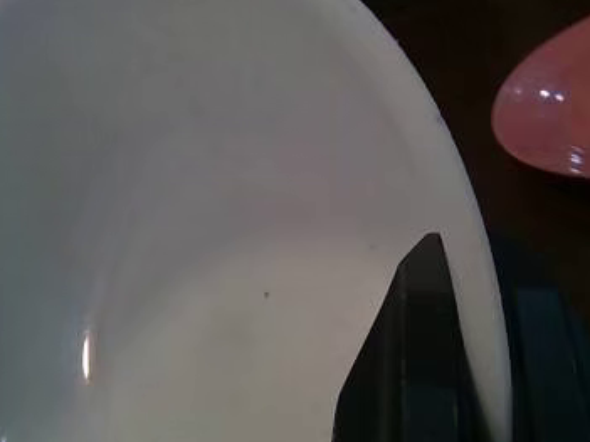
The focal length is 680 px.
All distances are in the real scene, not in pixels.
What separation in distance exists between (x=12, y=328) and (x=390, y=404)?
11.6 centimetres

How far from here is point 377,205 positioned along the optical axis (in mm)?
114

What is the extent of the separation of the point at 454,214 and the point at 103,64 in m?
0.09

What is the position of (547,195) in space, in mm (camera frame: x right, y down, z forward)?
(125, -12, 328)

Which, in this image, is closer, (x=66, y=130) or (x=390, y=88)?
(x=390, y=88)

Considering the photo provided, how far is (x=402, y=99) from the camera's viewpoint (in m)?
0.08

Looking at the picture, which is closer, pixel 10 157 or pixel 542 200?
pixel 10 157

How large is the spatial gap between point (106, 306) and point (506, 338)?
4.29 inches

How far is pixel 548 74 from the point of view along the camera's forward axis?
39.3 cm

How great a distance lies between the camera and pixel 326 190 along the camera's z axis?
0.404 feet

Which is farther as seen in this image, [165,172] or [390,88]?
[165,172]

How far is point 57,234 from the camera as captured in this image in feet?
0.52

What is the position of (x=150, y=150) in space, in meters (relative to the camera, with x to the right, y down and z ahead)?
(-0.030, -0.015, 0.147)

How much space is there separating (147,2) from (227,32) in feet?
0.05

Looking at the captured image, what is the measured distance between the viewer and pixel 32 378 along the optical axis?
162mm

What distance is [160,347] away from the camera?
0.505ft

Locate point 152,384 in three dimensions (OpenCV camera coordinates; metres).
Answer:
(-0.030, 0.034, 0.153)

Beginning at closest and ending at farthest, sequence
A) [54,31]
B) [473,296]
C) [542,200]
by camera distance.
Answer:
[473,296], [54,31], [542,200]

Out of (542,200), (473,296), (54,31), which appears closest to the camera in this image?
(473,296)

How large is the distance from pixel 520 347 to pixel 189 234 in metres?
0.09

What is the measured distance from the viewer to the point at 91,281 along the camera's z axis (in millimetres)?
160

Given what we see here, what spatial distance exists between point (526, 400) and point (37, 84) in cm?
11.2

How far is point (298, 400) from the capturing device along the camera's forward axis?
13.0 cm
